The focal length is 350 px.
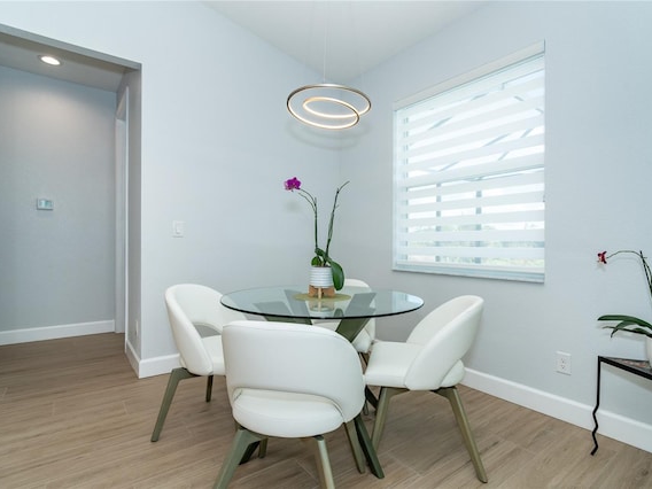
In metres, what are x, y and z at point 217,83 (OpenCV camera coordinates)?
(-0.93, -1.40, 3.10)

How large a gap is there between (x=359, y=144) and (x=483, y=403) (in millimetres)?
2568

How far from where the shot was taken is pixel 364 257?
356 centimetres

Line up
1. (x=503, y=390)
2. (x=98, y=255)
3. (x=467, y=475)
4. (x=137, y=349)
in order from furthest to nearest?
(x=98, y=255) → (x=137, y=349) → (x=503, y=390) → (x=467, y=475)

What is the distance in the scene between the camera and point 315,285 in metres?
1.97

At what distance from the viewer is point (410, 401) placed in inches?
93.3

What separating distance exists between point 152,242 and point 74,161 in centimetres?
202

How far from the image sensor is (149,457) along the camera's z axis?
1.76 meters

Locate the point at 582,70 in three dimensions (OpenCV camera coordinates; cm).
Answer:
(149, -101, 197)

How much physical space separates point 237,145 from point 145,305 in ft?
5.09

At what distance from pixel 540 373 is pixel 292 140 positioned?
2.87m

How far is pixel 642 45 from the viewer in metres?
1.75

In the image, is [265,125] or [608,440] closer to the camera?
[608,440]

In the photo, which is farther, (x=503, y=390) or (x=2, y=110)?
(x=2, y=110)

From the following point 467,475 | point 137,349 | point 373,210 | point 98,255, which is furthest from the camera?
point 98,255

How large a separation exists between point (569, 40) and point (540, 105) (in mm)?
365

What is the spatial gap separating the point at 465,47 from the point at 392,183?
1193 millimetres

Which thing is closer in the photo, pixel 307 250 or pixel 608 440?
pixel 608 440

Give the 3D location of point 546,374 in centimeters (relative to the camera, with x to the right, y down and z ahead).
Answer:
(139, 82, 215)

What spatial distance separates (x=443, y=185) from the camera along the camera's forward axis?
2.80 metres

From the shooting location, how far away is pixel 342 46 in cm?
323

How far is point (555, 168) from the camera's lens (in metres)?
2.10

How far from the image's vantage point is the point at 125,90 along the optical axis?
3.42m
